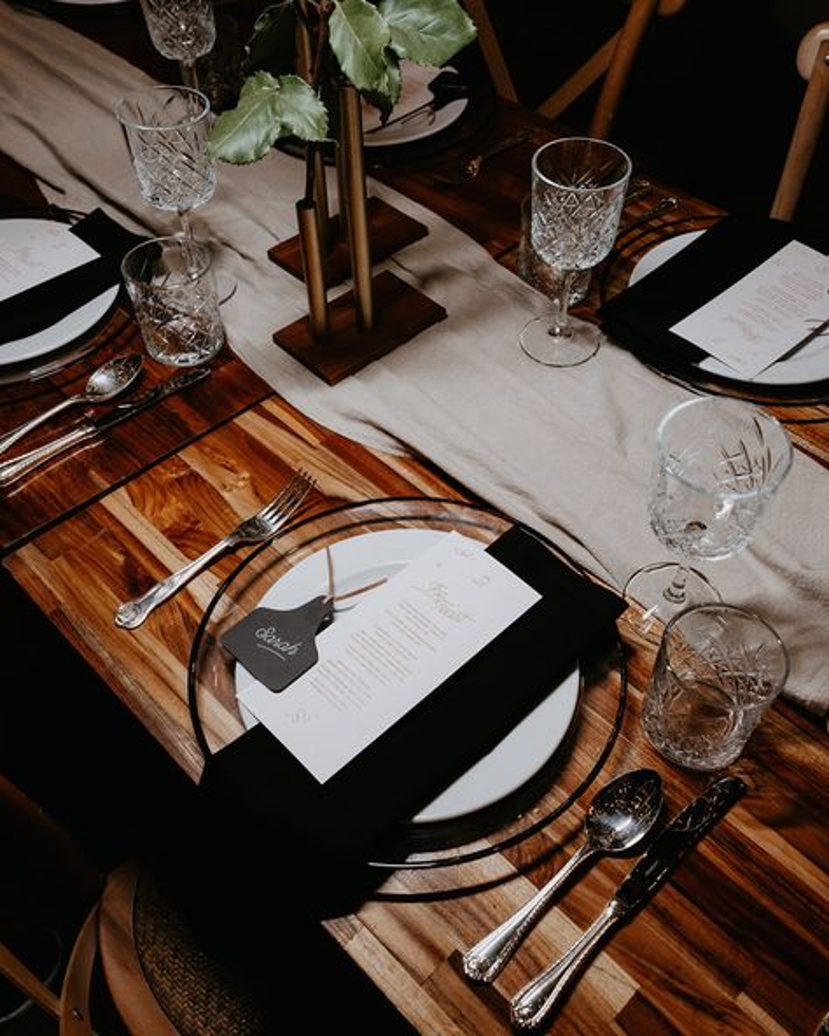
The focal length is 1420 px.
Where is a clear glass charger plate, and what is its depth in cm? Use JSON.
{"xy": [450, 823], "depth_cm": 97.2}
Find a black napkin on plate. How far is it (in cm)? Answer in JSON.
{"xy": [413, 741], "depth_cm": 99.6}
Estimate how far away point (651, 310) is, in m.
1.31
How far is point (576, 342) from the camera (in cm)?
132.5
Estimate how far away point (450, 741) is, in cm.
99.3
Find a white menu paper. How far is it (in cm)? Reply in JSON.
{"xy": [392, 651], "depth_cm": 104.6}
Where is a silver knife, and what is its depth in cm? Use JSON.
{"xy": [628, 898], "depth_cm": 94.8}
